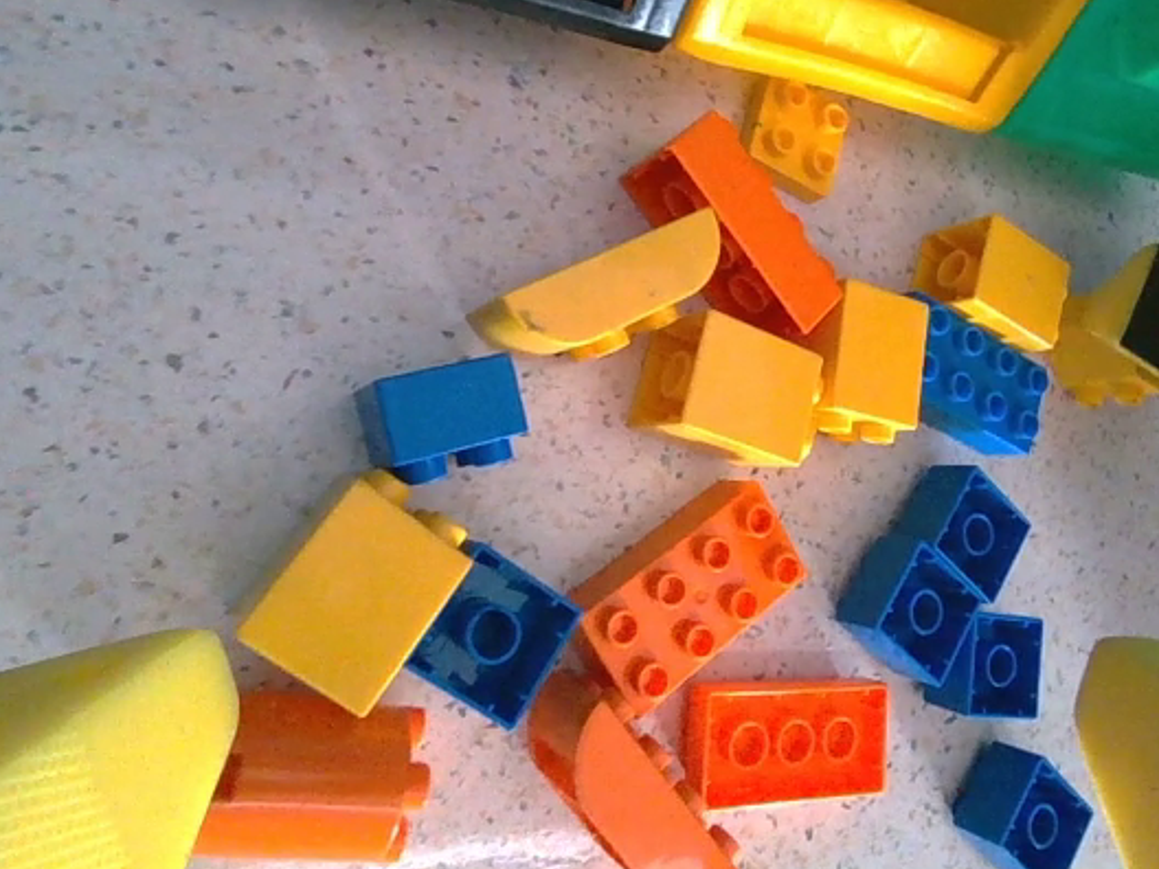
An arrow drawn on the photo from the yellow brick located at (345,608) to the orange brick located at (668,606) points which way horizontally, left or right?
right

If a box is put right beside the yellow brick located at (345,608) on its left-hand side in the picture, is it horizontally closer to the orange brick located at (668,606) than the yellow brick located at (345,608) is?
no

